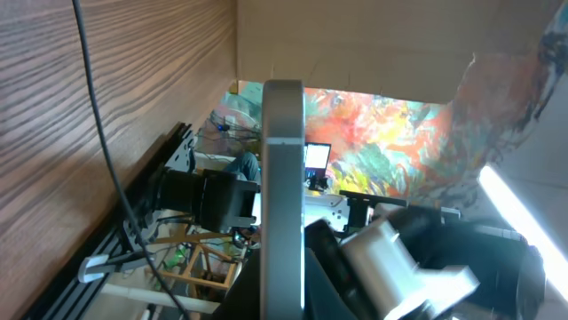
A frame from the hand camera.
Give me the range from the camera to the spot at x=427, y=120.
I'd say 225.2 centimetres.
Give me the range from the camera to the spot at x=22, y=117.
I'd say 23.3 centimetres.
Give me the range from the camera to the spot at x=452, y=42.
I'd say 74.5 centimetres.
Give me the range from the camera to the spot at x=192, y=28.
I'd say 51.7 centimetres.
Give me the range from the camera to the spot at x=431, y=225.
I'd say 24.7 centimetres.
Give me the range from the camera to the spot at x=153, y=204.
I'd say 42.4 centimetres.
